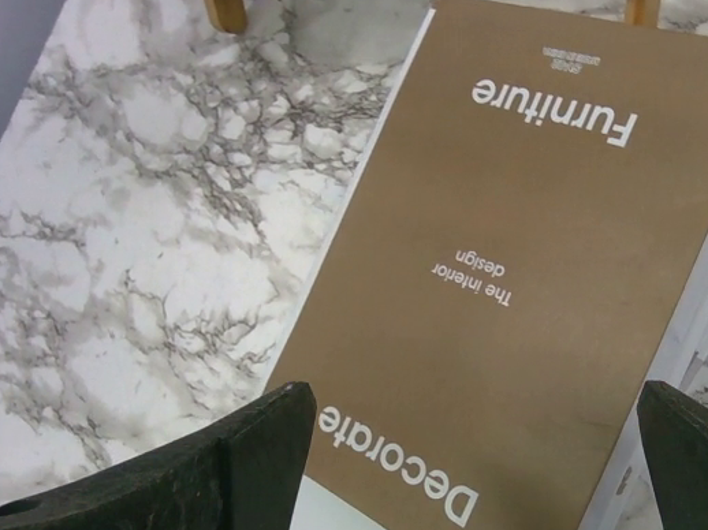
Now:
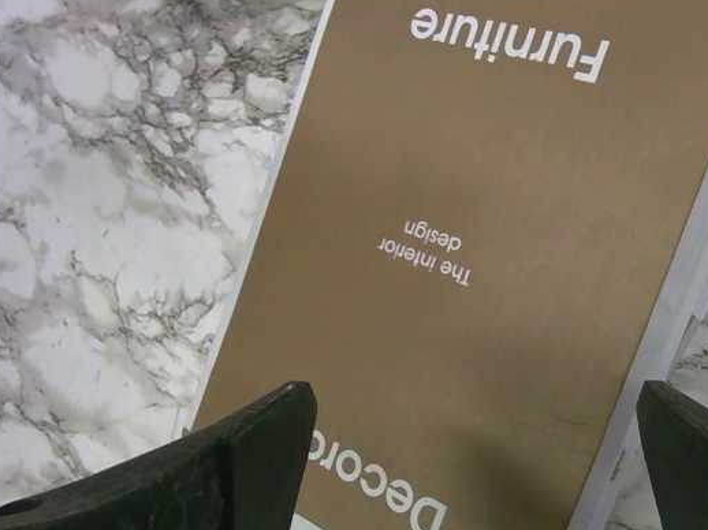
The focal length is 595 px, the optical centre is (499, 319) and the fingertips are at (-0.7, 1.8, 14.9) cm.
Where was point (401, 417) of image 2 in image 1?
[441, 416]
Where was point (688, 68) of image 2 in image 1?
[700, 140]
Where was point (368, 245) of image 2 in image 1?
[423, 269]
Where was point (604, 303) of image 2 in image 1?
[624, 325]
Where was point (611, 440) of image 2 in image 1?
[622, 449]
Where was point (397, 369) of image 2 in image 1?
[440, 375]
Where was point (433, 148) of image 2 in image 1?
[485, 192]
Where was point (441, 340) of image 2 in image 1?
[482, 351]
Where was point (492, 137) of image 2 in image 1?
[536, 185]
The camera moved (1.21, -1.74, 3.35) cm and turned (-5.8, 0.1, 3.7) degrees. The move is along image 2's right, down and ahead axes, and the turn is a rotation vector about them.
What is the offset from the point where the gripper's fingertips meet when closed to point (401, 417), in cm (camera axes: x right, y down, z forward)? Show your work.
In image 1: (441, 416)
Lens distortion: small
Corrected for the turn = (441, 416) rotated by (5.8, -0.1, -3.7) degrees = (445, 359)
Disparity in y = 359 - 417 = -58 px
Pixels from centre = 359 - 319 = 40 px
Depth = (focal length * move down - pixels from centre * move ahead) / disparity = (595 * (-1.74) - 40 * 3.35) / (-58) = (-1035.3 - 134) / (-58) = -1169.3 / (-58) = 20.2 cm
Right of the camera = (x - centre x) * depth / focal length = (401 - 499) * 20.2 / 595 = -3.3 cm
Down from the camera = (y - centre y) * depth / focal length = (417 - 319) * 20.2 / 595 = 3.3 cm
Offset = (right, down, depth) - fingertips = (-3.3, 3.3, 20.2) - (-0.7, 1.8, 14.9) = (-2.6, 1.5, 5.3) cm
Between the fingers? no
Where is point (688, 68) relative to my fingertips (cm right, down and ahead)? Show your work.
In image 1: (700, 140)
Lens distortion: small
Corrected for the turn = (700, 140) rotated by (5.8, -0.1, -3.7) degrees = (692, 59)
Disparity in y = 59 - 68 = -9 px, too small to triangulate
Depth ~ 17.0 cm
Right of the camera = (x - centre x) * depth / focal length = (688 - 499) * 17.0 / 595 = 5.4 cm
Down from the camera = (y - centre y) * depth / focal length = (68 - 319) * 17.0 / 595 = -7.2 cm
Offset = (right, down, depth) - fingertips = (5.4, -7.2, 17.0) - (-0.7, 1.8, 14.9) = (6.1, -9.0, 2.1) cm
Between the fingers? no
